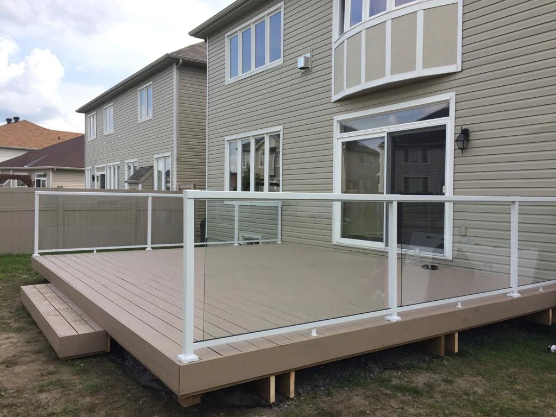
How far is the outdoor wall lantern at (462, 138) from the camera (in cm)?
546.9
